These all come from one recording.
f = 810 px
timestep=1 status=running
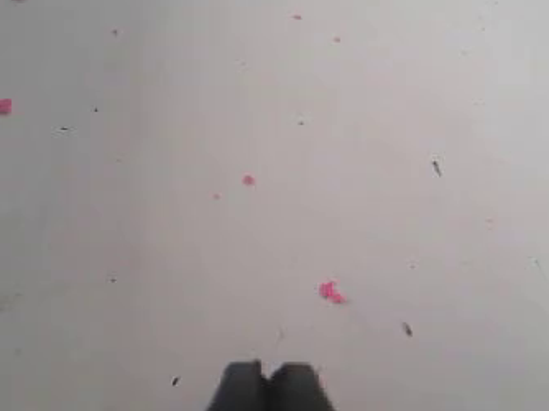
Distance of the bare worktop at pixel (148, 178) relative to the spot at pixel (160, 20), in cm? 9.4cm
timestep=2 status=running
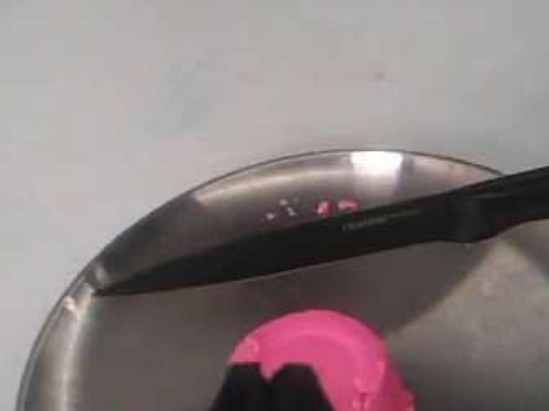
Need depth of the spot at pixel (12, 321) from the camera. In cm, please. 40.2cm
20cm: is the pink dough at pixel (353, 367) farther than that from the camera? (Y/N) Y
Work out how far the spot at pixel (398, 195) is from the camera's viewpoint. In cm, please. 41.8cm
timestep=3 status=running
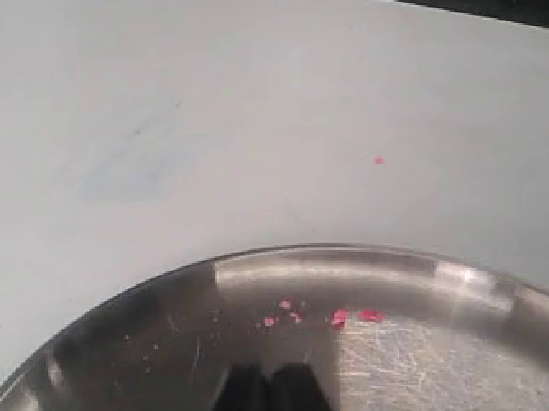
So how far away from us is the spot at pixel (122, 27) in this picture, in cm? 57.3cm
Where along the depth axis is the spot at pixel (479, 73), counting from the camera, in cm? 53.3cm
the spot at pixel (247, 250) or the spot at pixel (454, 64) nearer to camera the spot at pixel (247, 250)
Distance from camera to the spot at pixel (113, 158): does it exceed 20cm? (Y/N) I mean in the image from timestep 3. Y
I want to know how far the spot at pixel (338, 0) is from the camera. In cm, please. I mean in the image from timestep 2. 61.1cm
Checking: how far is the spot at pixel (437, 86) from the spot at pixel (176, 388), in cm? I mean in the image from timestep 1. 17.7cm
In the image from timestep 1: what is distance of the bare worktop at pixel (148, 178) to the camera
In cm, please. 29.1cm
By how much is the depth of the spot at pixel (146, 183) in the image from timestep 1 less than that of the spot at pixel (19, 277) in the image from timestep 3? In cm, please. 5.3cm
